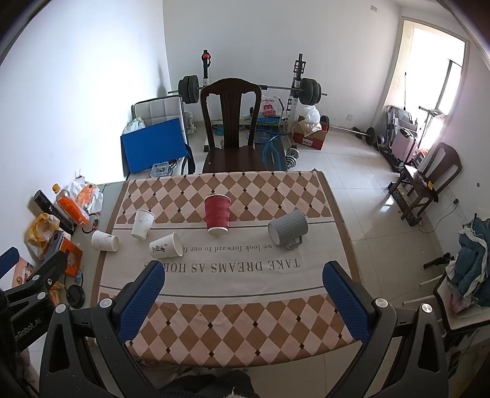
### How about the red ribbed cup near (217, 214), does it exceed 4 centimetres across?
yes

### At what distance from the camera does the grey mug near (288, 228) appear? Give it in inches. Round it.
Its depth is about 21 inches.

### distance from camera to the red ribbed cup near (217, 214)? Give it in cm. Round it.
The depth is 58 centimetres.

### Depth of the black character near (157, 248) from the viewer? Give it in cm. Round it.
About 52 centimetres from the camera.

